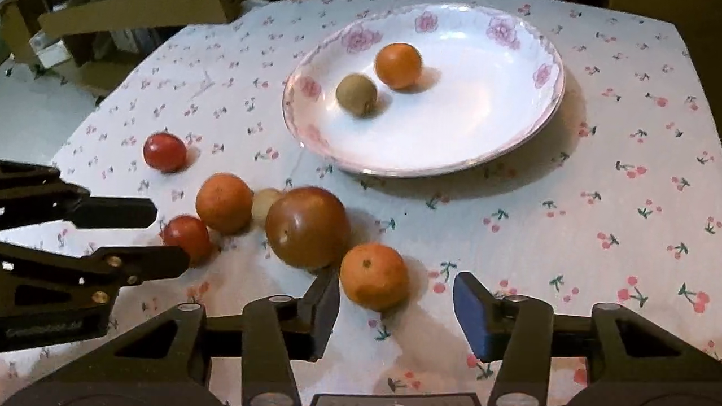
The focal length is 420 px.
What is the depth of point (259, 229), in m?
0.240
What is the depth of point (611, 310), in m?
0.083
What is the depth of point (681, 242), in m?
0.182
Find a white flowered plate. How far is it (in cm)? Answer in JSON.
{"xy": [490, 86], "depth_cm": 27.9}
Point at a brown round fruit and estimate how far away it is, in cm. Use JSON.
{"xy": [308, 228], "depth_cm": 19.3}
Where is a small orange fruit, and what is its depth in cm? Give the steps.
Location: (373, 271)
Edge pixels: (359, 245), (388, 308)
Size in pixels = sqrt((388 - 359)^2 + (308 - 245)^2) = 69 px
Real size: about 3.2 cm
Depth = focal length * real size / size in pixels = 420 * 3.2 / 69 = 19.5 cm
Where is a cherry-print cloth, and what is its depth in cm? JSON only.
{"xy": [615, 205], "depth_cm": 20.7}
